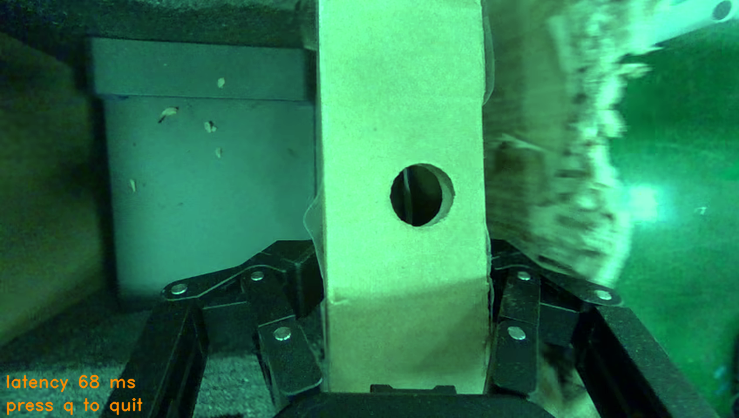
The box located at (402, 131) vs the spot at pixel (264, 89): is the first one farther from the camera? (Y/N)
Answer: N
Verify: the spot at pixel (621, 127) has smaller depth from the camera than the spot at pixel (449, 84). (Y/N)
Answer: N
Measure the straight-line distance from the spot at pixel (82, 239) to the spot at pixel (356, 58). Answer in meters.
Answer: 0.308
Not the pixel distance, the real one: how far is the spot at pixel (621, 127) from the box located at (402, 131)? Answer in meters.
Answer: 0.360
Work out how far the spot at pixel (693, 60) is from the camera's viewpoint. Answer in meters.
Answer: 0.376
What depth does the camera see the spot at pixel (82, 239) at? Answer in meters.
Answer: 0.305
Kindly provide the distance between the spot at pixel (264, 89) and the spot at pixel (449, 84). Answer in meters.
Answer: 0.226
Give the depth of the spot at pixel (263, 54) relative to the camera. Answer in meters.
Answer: 0.299
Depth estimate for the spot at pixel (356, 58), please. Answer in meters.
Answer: 0.113
